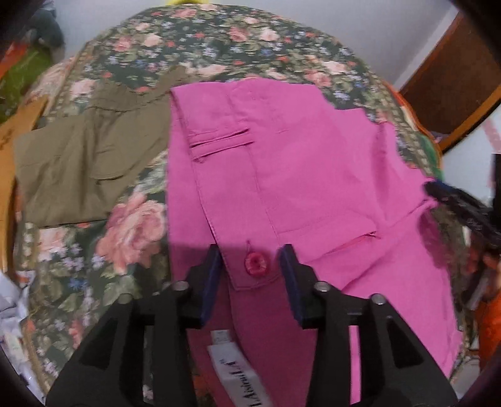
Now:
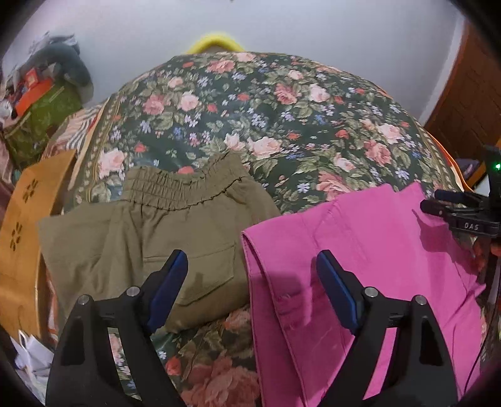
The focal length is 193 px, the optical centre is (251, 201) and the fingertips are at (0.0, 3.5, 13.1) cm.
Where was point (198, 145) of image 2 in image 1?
[155, 70]
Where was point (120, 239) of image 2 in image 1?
[80, 138]
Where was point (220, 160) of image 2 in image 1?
[170, 72]
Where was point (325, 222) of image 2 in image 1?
[240, 89]
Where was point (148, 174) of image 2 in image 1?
[111, 86]
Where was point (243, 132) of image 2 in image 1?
[195, 60]
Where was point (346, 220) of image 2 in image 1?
[263, 93]
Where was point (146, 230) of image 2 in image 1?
[102, 129]
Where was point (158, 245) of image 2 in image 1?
[110, 138]
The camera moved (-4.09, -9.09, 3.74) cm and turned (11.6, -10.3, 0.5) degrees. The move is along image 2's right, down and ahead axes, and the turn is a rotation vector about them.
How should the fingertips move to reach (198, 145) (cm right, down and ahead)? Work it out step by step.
Same point in image 1: (155, 70)
Lens distortion: too large to triangulate
Depth by eye ≈ 30.4 cm
Right of the camera ≈ -8.7 cm
Down from the camera ≈ -9.5 cm
From the fingertips = (right, down, depth) - fingertips = (-8.7, -9.5, 30.4) - (0.0, 3.5, 13.1) = (-8.7, -13.0, 17.3) cm
Would the fingertips close on that exact spot? no
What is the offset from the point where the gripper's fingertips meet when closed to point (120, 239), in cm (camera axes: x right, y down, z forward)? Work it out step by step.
Same point in image 1: (80, 138)
Lens distortion: too large to triangulate
Depth by eye ≈ 18.9 cm
Right of the camera ≈ -15.7 cm
Down from the camera ≈ 4.5 cm
From the fingertips = (right, down, depth) - fingertips = (-15.7, 4.5, 18.9) - (0.0, 3.5, 13.1) = (-15.7, 1.0, 5.8) cm
Would the fingertips close on that exact spot? no
